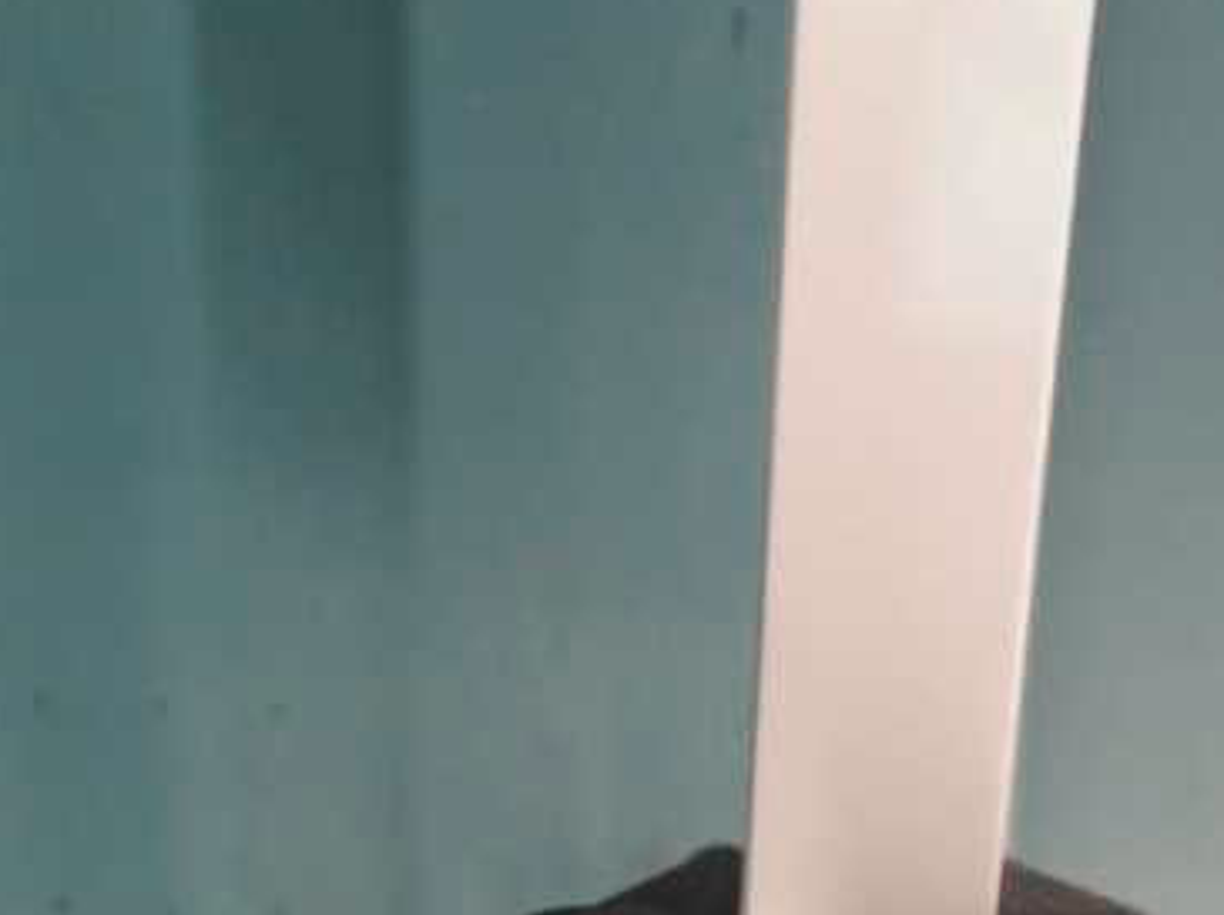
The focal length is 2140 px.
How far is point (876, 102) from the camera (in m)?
0.11
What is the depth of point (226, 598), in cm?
37.0
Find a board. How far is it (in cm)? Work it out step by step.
Pixel: (913, 480)
Edge pixels: (755, 734), (1013, 750)
Size in pixels = √((1013 - 755)² + (750 - 734)²) = 258 px
True size ≈ 1.5 cm
Distance = focal length × true size / size in pixels = 2140 × 1.5 / 258 = 12.4 cm
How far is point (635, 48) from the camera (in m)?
0.34
